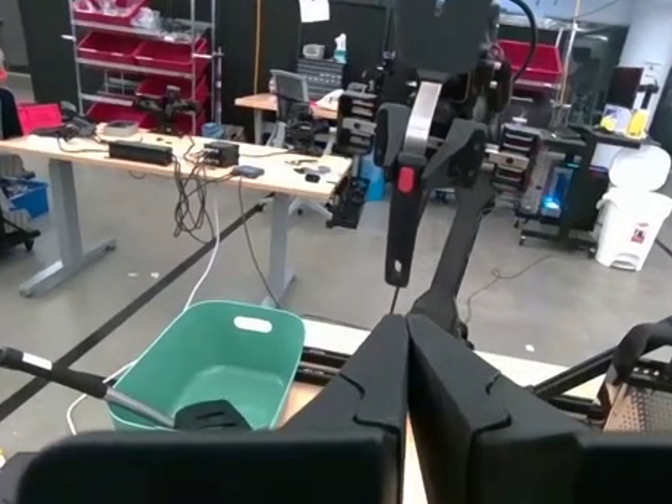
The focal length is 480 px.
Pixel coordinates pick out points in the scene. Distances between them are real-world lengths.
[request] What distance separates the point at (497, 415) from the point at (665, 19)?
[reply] The actual distance between the point at (497, 415) and the point at (665, 19) is close to 5.78m.
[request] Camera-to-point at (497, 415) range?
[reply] The point at (497, 415) is at a depth of 0.06m.
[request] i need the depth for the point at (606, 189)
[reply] The estimated depth of the point at (606, 189) from the camera is 3.54m.
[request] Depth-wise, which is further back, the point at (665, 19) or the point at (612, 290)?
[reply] Between the point at (665, 19) and the point at (612, 290), the object deeper in the scene is the point at (665, 19).
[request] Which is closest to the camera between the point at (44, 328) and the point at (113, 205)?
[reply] Comparing the point at (44, 328) with the point at (113, 205), the nearer to the camera is the point at (44, 328).
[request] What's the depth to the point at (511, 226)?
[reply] In camera coordinates, the point at (511, 226) has a depth of 4.21m.
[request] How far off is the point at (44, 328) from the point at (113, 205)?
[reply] The 3D distance between the point at (113, 205) and the point at (44, 328) comes to 1.65m.
